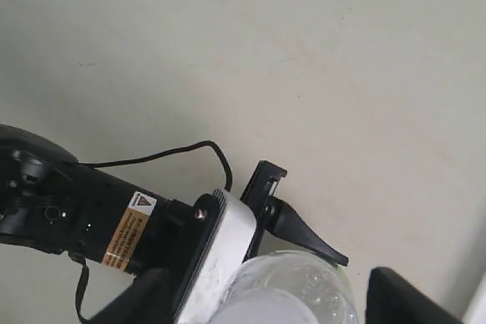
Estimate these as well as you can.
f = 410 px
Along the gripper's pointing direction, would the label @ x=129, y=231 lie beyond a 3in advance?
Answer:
yes
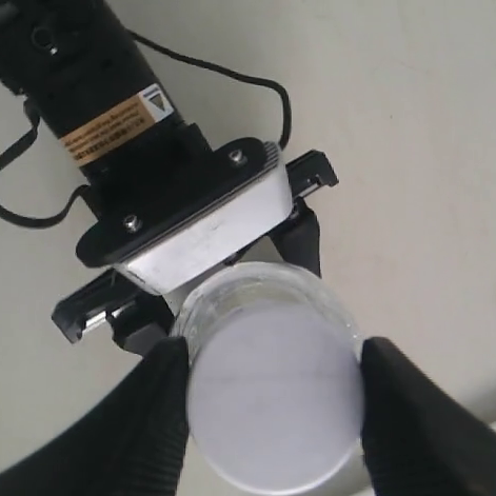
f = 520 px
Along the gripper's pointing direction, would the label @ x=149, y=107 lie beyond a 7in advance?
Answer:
no
